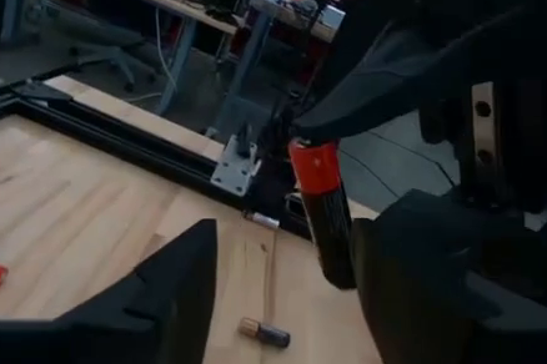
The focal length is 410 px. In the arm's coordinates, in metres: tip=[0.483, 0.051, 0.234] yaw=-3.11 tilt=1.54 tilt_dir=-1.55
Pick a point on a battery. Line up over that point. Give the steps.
Battery: at (314, 157)
Where the gripper would land: below the image
Error right in the image: about 0.004 m
Error up in the image: about 0.018 m
Image right, in the arm's axes = (cos(yaw), sin(yaw)) = (cos(-3.11), sin(-3.11)) = (-1.000, -0.032)
Image up, in the arm's axes = (-sin(yaw), cos(yaw)) = (0.032, -1.000)
Move = error right * image right + error up * image up = 0.004 * (-1.000, -0.032) + 0.018 * (0.032, -1.000) = (-0.003, -0.018) m
New position = tip + move = (0.483, 0.051) + (-0.003, -0.018) = (0.480, 0.033) m
Distance to move = sqrt((-0.003)^2 + (-0.018)^2) = 0.018 m
Lined up before moving (within 0.02 m)? 0.018 < 0.02, so yes
